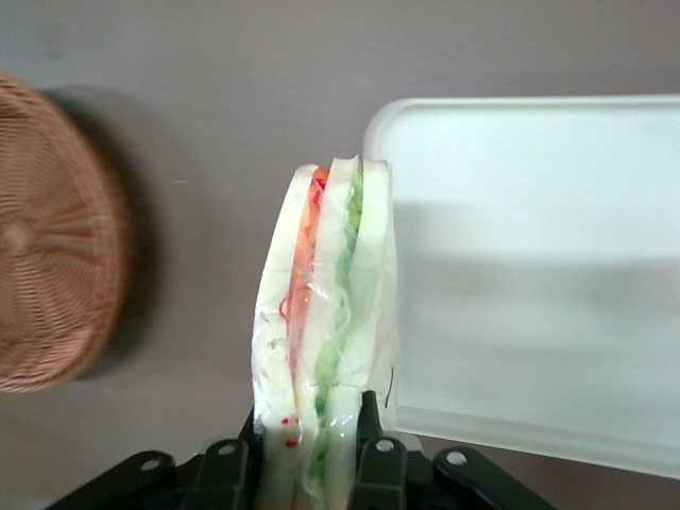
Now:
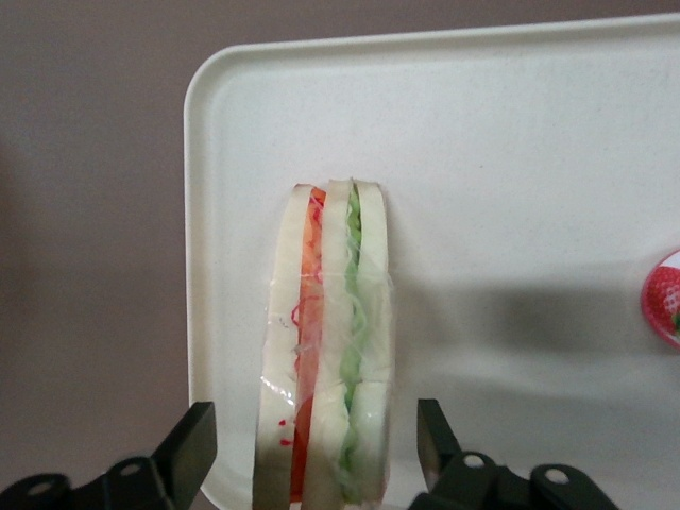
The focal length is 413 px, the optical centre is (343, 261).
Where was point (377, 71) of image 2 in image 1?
[520, 119]
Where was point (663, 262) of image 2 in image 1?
out of view
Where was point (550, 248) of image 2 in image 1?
[638, 246]
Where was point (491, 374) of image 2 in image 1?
[588, 331]
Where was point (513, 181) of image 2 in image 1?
[615, 200]
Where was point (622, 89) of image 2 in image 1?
out of view
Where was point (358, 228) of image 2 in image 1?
moved
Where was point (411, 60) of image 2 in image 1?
[547, 112]
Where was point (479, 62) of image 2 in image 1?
[597, 116]
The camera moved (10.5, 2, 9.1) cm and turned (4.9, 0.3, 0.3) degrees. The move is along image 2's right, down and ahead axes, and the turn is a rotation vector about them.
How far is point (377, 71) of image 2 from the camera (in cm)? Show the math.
In image 1: (520, 119)
Lens distortion: small
With the camera's turn undone = (520, 119) rotated by (-4.9, -0.3, -0.3) degrees = (512, 157)
Parallax in x = 512 - 377 = 135 px
Pixels from centre = 512 - 343 = 169 px
Depth = (focal length * move right - pixels from centre * move ahead) / parallax = (413 * 10.5 - 169 * 9.1) / 135 = (4336.5 - 1537.9) / 135 = 2798.6 / 135 = 20.7 cm
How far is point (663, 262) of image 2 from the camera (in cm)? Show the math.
In image 1: out of view, so can't triangulate
Depth ≈ 18.0 cm
